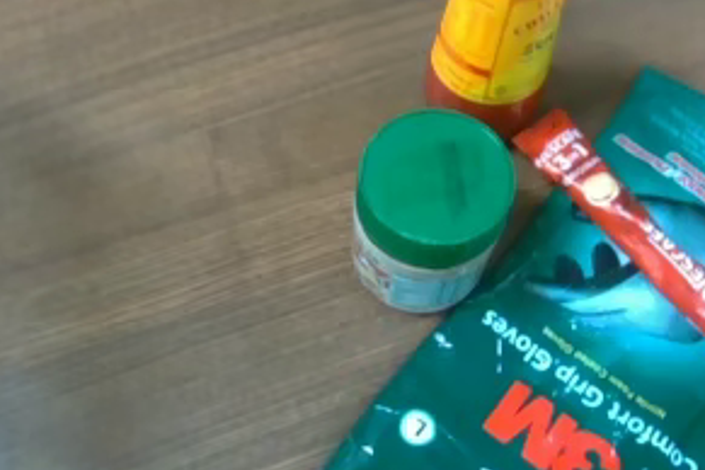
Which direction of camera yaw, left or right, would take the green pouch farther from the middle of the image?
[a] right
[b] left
b
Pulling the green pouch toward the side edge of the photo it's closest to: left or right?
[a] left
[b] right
b
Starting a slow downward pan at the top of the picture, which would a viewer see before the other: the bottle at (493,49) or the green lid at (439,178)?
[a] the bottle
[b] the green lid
a
